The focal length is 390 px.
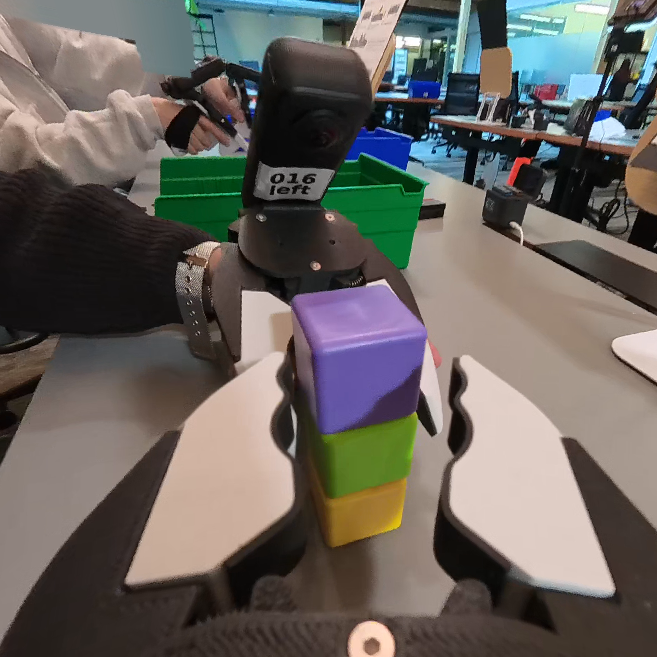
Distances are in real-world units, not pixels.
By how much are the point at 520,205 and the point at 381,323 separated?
60.5 cm

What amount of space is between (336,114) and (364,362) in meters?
0.11

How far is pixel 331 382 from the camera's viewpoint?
133mm

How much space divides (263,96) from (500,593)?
19.2 cm

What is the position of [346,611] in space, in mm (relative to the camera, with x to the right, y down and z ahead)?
(10, 131, 162)

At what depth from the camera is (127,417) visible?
0.28 metres

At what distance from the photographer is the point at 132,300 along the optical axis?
12.95 inches

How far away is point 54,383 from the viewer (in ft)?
1.06

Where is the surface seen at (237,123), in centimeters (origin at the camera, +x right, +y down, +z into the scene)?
(-18.0, -43.1, 94.4)

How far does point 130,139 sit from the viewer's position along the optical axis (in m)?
0.88

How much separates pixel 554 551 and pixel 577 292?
1.543 ft

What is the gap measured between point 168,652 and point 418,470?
0.670 ft

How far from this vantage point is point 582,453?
78 millimetres

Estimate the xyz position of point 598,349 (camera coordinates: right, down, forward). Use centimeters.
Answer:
(25.7, 2.1, 33.7)

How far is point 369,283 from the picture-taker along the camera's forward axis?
0.740ft

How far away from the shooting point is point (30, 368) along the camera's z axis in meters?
1.56

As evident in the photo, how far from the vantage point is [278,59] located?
0.17 metres
